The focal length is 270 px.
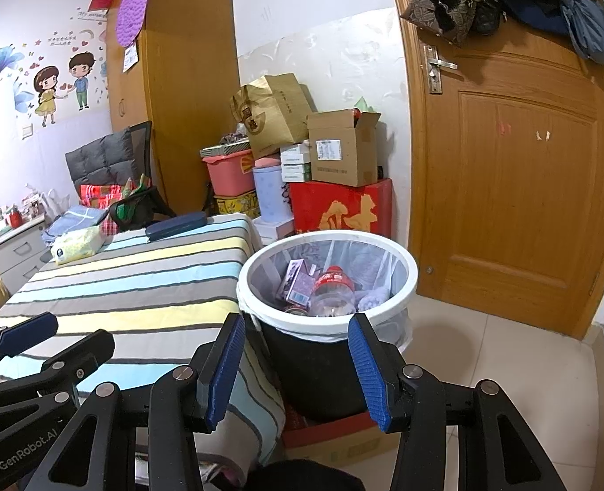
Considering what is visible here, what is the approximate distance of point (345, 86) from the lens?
93.4cm

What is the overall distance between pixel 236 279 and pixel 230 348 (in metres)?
0.276

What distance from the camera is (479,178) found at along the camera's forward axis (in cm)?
73.5

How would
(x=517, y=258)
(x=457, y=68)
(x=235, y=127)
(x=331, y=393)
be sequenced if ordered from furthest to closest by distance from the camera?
(x=235, y=127) > (x=517, y=258) > (x=457, y=68) > (x=331, y=393)

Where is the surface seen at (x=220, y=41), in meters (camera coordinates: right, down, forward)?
(-0.415, -1.083, 1.078)

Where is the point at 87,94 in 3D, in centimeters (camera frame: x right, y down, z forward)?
(-139.9, -102.0, 115.1)

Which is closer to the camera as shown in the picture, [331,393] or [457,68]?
[331,393]

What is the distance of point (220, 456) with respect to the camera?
0.455 feet

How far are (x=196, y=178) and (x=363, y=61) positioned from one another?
91.9 cm

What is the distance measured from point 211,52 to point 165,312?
135.3 centimetres

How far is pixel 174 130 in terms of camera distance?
1.061 meters

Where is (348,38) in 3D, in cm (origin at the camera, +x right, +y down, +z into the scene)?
(18.9, -81.3, 82.0)

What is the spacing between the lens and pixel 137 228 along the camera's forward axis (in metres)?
0.895

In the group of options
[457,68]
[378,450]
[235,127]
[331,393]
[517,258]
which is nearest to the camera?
[331,393]

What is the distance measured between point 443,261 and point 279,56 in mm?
1152

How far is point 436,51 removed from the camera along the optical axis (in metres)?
0.631

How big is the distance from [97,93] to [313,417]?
207.5cm

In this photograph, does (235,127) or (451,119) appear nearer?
(451,119)

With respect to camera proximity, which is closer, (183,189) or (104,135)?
(183,189)

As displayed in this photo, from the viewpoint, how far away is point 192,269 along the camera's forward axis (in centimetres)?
38.9

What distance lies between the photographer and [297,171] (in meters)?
1.029

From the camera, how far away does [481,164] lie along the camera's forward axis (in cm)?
71.3

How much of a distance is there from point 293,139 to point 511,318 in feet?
3.604
